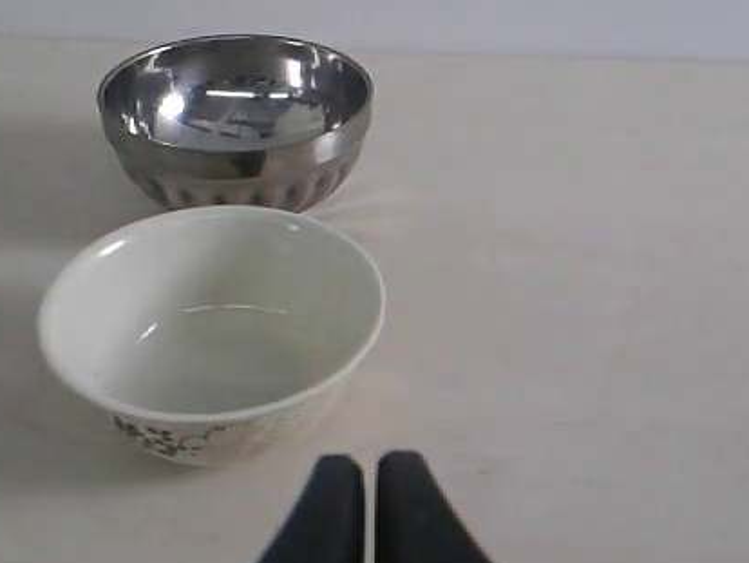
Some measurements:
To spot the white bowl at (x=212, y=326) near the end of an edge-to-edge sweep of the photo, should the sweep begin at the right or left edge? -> Right.
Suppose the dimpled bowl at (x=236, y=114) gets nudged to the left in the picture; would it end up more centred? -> No.
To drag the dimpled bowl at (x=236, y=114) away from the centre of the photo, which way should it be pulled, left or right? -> Left.
